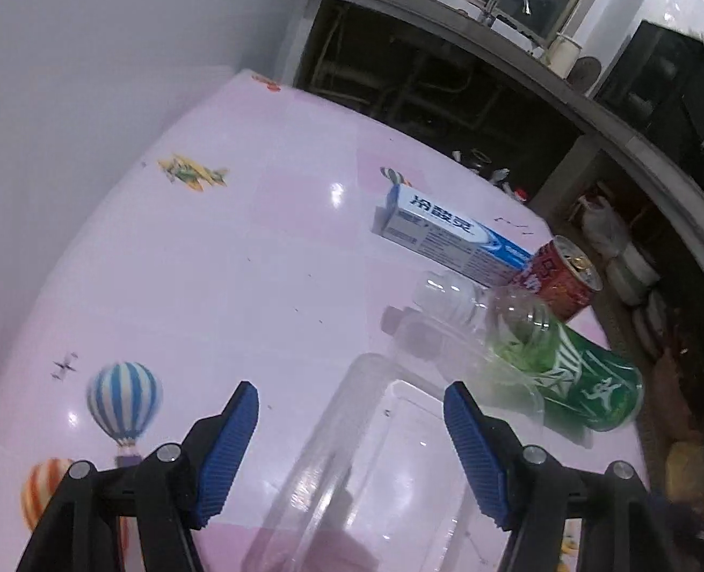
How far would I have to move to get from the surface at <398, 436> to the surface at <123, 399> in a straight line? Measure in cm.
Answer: 15.9 cm
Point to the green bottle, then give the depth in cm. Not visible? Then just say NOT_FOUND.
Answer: <583, 386>, 19.9 cm
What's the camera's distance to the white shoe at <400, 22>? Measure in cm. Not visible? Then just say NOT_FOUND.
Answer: NOT_FOUND
